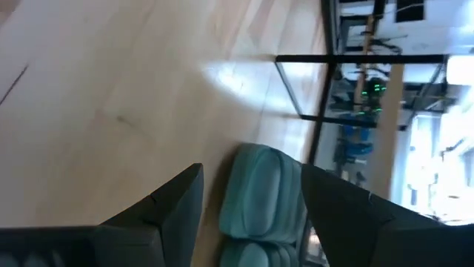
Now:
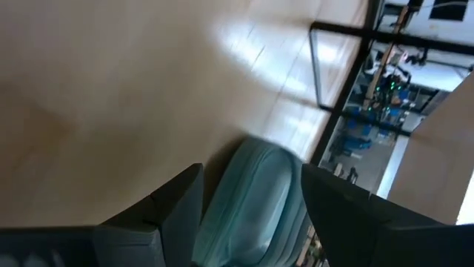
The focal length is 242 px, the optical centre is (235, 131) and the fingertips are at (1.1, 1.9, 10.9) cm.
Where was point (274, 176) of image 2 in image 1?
[271, 171]
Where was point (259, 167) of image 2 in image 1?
[256, 164]
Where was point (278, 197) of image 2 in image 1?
[275, 186]
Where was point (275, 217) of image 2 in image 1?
[276, 199]
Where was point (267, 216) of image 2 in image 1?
[269, 203]
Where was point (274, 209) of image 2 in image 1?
[273, 195]
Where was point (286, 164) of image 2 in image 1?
[277, 159]
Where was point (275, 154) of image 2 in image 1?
[267, 154]
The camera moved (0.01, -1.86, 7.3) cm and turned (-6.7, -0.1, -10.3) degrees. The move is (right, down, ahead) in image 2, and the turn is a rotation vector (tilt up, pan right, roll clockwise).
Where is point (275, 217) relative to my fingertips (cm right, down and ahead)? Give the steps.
Match in image 1: (276, 199)
Lens distortion: small
Without the rotation = (276, 199) rotated by (6.7, 0.1, 10.3) degrees = (265, 176)
Shift in y = 176 - 217 = -41 px
Pixels from centre = 176 - 131 = 45 px
Depth = (focal length * move down - pixels from centre * move ahead) / shift = (242 * (-1.86) - 45 * 7.3) / (-41) = (-450.12 - 328.5) / (-41) = -778.62 / (-41) = 19.0 cm
Right of the camera = (x - centre x) * depth / focal length = (275 - 235) * 19.0 / 242 = 3.1 cm
Down from the camera = (y - centre y) * depth / focal length = (217 - 131) * 19.0 / 242 = 6.8 cm
Offset = (right, down, depth) - fingertips = (3.1, 6.8, 19.0) - (1.1, 1.9, 10.9) = (2.0, 4.9, 8.1) cm
If I closed now, would that point be between the fingertips? no
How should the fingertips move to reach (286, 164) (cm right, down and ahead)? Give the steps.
Match in image 1: (277, 159)
Lens distortion: small
Without the rotation = (277, 159) rotated by (6.7, 0.1, 10.3) degrees = (274, 138)
Shift in y = 138 - 164 = -26 px
Pixels from centre = 138 - 131 = 7 px
Depth = (focal length * move down - pixels from centre * move ahead) / shift = (242 * (-1.86) - 7 * 7.3) / (-26) = (-450.12 - 51.1) / (-26) = -501.22 / (-26) = 19.3 cm
Right of the camera = (x - centre x) * depth / focal length = (286 - 235) * 19.3 / 242 = 4.1 cm
Down from the camera = (y - centre y) * depth / focal length = (164 - 131) * 19.3 / 242 = 2.6 cm
Offset = (right, down, depth) - fingertips = (4.1, 2.6, 19.3) - (1.1, 1.9, 10.9) = (3.0, 0.7, 8.4) cm
If I closed now, would that point be between the fingertips? no
